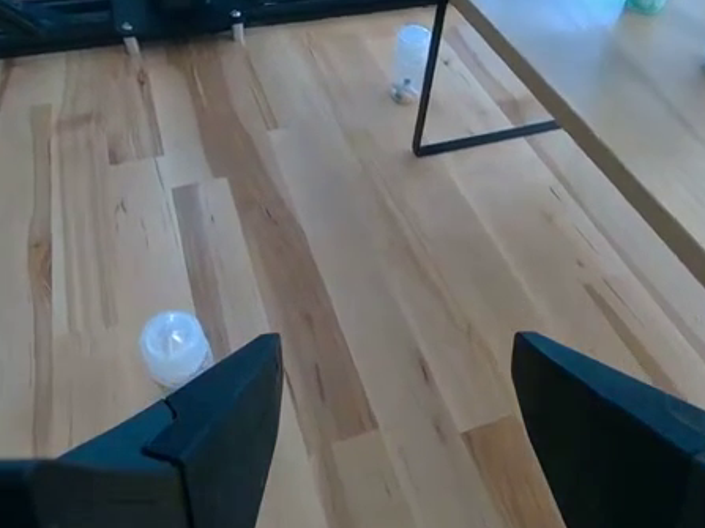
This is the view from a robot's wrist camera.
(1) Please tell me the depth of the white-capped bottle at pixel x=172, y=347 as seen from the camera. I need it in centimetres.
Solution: 25.8 cm.
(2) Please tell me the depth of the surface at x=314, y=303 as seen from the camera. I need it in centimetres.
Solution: 35.0 cm.
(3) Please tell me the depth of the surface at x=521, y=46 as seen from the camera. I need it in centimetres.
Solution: 28.5 cm.
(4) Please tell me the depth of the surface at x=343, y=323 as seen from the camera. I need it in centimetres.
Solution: 34.2 cm.
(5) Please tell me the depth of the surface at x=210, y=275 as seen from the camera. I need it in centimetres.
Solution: 35.9 cm.
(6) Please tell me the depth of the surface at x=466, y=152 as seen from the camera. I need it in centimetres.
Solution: 45.4 cm.
